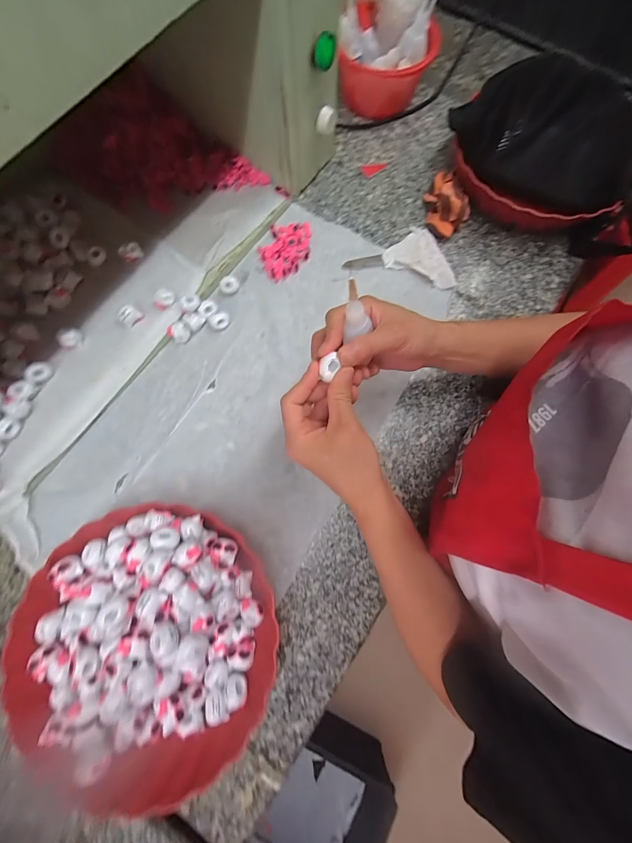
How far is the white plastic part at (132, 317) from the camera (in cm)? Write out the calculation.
Endpoints: (121, 308), (137, 323)
Real span ≈ 2.7 cm
Span in pixels = √((137 − 121)² + (323 − 308)²) = 22 px
Focal length ≈ 320 px
Depth = focal length × real span ÷ span in pixels = 320 × 2.7 ÷ 22 = 39.3 cm
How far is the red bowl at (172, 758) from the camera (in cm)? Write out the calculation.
Endpoints: (146, 502), (146, 817)
Real span ≈ 30.0 cm
Span in pixels = 817 − 502 = 315 px
Depth = focal length × real span ÷ span in pixels = 320 × 30.0 ÷ 315 = 30.5 cm
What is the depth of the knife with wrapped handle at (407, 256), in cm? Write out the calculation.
Endpoints: (345, 261), (456, 284)
Real span ≈ 15.7 cm
Span in pixels = √((456 − 345)² + (284 − 261)²) = 113 px
Depth = focal length × real span ÷ span in pixels = 320 × 15.7 ÷ 113 = 44.5 cm
